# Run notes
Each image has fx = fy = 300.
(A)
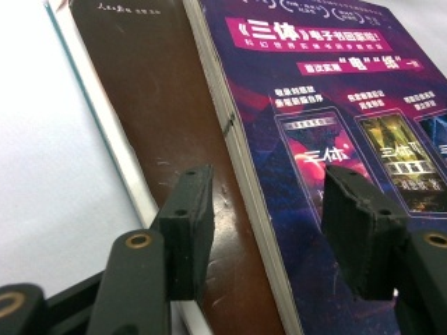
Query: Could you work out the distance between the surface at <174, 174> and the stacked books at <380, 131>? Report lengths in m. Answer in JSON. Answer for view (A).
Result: {"answer_m": 0.106}
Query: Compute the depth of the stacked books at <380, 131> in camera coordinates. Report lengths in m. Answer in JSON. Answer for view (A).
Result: {"answer_m": 0.150}
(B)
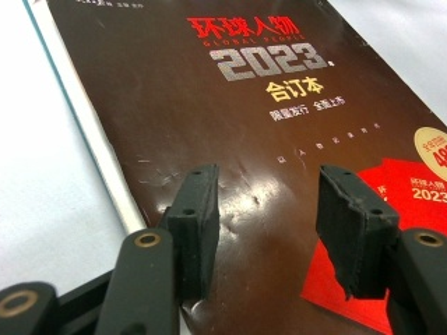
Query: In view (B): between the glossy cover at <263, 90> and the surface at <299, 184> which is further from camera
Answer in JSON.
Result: {"answer": "glossy cover at <263, 90>"}
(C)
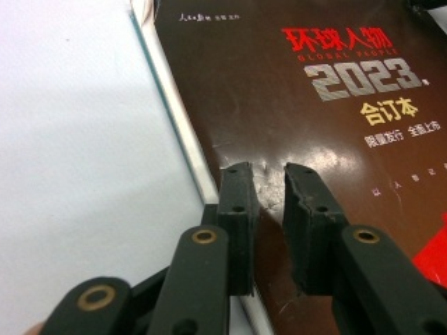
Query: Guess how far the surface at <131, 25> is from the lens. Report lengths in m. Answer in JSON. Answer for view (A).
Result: {"answer_m": 0.159}
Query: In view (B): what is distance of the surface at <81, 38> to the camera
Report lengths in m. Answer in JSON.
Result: {"answer_m": 0.142}
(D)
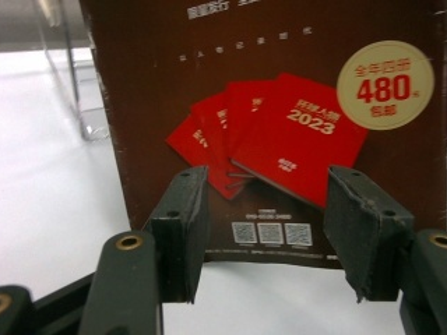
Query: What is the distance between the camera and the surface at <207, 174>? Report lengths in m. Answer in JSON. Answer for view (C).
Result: {"answer_m": 0.102}
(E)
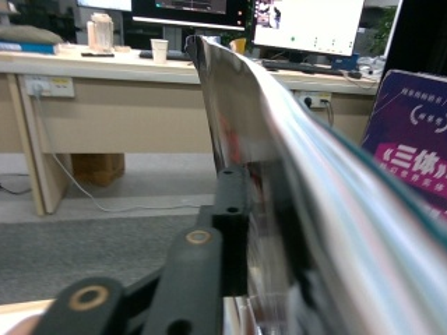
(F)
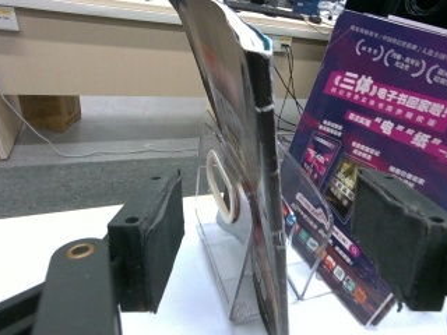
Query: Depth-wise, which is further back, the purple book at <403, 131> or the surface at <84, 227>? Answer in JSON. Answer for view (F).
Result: {"answer": "surface at <84, 227>"}
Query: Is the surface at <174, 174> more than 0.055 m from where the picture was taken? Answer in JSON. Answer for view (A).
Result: {"answer": true}
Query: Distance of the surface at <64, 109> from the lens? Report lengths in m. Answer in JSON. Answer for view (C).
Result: {"answer_m": 0.122}
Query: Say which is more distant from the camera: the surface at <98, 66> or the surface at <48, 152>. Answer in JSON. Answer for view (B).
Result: {"answer": "surface at <98, 66>"}
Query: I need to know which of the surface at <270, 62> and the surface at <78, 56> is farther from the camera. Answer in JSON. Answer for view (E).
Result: {"answer": "surface at <270, 62>"}
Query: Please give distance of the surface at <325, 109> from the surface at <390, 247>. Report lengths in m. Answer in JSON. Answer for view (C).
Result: {"answer_m": 0.094}
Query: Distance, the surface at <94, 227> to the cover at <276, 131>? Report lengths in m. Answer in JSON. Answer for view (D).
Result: {"answer_m": 0.162}
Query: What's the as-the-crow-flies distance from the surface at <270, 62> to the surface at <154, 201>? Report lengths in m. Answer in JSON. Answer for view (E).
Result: {"answer_m": 1.004}
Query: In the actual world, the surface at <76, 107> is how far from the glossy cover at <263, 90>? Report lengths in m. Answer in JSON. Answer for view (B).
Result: {"answer_m": 0.090}
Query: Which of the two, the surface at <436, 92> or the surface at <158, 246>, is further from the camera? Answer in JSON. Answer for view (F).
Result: {"answer": "surface at <436, 92>"}
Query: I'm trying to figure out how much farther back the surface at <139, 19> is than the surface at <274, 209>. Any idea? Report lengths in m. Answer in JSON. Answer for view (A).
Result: {"answer_m": 0.053}
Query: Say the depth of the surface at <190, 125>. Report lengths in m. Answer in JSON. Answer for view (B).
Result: {"answer_m": 0.135}
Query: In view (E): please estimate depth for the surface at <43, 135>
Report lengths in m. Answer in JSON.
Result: {"answer_m": 1.357}
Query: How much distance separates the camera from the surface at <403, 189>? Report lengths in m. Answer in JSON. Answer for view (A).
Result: {"answer_m": 0.130}
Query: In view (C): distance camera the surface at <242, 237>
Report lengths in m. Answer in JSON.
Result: {"answer_m": 0.074}
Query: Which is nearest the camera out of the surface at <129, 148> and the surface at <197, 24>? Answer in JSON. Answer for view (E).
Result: {"answer": "surface at <129, 148>"}
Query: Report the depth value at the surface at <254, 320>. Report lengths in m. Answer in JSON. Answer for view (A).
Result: {"answer_m": 0.098}
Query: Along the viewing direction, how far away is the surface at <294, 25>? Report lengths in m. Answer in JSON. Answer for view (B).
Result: {"answer_m": 0.208}
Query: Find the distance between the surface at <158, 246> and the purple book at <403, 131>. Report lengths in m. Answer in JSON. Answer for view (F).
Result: {"answer_m": 0.246}
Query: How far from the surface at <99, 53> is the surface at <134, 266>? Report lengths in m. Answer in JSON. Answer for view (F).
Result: {"answer_m": 1.446}
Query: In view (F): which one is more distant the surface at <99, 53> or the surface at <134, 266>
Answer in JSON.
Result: {"answer": "surface at <99, 53>"}
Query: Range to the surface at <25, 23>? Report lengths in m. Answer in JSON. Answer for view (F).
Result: {"answer_m": 1.189}
